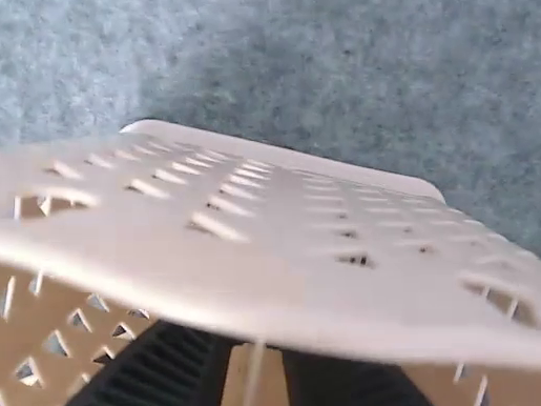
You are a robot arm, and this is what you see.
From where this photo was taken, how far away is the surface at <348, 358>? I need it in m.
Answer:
Approximately 0.097 m.
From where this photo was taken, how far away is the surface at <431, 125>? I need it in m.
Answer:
Approximately 0.196 m.
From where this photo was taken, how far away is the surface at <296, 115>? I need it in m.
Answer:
Approximately 0.198 m.
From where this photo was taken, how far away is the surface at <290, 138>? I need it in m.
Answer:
Approximately 0.200 m.
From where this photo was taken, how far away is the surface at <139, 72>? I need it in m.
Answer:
Approximately 0.199 m.
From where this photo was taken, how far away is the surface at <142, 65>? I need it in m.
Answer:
Approximately 0.198 m.
